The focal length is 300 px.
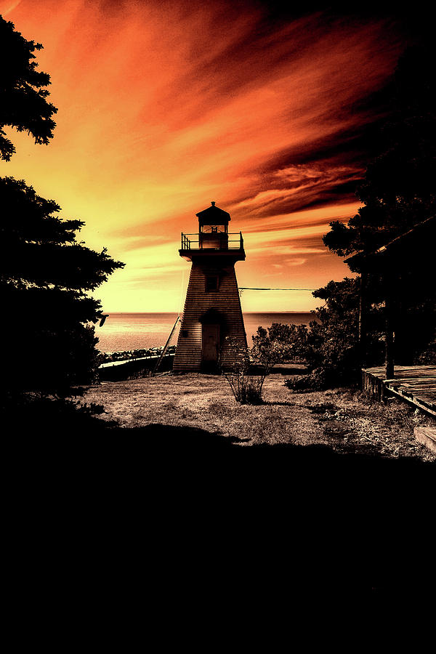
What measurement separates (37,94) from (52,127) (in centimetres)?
66

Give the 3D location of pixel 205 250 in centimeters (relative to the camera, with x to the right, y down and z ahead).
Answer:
(-102, -612, 2381)

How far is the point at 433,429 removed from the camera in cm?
726

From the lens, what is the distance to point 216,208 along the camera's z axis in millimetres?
23812

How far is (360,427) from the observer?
8758 mm

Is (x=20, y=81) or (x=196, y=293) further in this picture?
(x=196, y=293)

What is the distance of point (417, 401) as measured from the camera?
6777mm

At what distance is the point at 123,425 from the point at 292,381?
9.80m

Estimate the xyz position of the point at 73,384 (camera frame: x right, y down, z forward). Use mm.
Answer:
(-3571, 1405, 7344)

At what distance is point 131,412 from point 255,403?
5.11 meters

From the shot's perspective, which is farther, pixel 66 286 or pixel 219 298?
pixel 219 298

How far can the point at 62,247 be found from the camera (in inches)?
283

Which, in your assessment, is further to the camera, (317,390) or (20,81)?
(317,390)

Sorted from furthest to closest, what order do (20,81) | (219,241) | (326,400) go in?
(219,241) → (326,400) → (20,81)

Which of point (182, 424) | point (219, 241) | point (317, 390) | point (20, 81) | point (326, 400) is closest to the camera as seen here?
point (20, 81)

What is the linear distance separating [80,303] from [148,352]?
3553 centimetres

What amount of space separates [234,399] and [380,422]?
643 cm

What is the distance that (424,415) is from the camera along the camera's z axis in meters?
8.42

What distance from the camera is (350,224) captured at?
16031 mm

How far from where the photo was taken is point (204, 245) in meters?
24.3

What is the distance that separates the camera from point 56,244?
7.32 m

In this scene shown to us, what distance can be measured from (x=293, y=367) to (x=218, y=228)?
1426 cm

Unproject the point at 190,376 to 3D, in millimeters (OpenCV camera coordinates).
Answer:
(-2091, 3764, 22875)
